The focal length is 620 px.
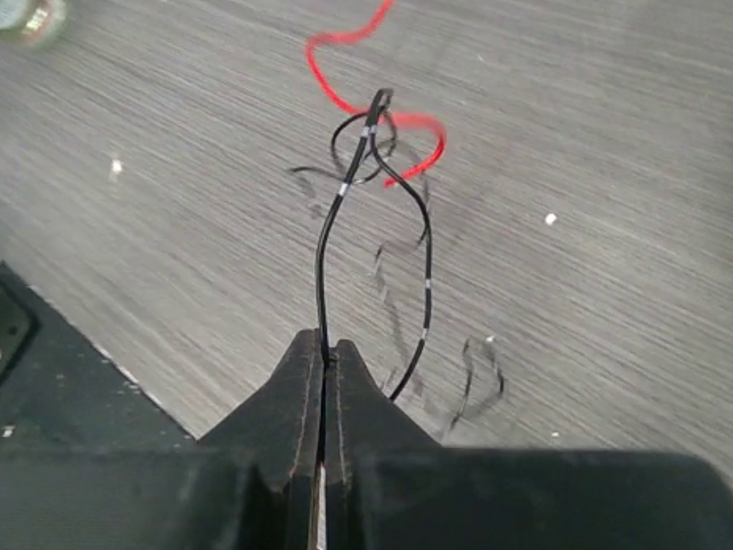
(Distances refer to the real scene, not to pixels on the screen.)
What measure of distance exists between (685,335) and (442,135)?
14.6cm

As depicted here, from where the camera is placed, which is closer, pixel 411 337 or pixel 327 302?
pixel 411 337

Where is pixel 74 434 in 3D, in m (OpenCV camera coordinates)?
(-0.175, 0.095, 0.358)

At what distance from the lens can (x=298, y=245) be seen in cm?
33.3

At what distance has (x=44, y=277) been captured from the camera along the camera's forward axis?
0.40 metres

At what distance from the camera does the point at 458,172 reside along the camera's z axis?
0.31 m

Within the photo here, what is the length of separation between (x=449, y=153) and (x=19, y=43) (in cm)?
35.0

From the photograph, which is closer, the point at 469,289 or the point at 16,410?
the point at 469,289

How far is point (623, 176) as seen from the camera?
280 mm

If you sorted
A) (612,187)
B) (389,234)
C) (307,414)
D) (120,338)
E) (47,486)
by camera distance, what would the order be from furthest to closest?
(120,338), (389,234), (612,187), (307,414), (47,486)

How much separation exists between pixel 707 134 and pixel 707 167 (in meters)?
0.01

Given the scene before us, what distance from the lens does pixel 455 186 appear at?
0.31 metres

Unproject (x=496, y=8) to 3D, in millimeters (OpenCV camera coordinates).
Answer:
(67, -139, 324)

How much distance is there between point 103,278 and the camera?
38.0 centimetres

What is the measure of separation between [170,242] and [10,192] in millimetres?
161

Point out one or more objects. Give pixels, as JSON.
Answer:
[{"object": "cables", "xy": [368, 137]}]

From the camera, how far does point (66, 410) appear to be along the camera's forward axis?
14.34 inches

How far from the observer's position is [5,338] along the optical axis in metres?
0.39
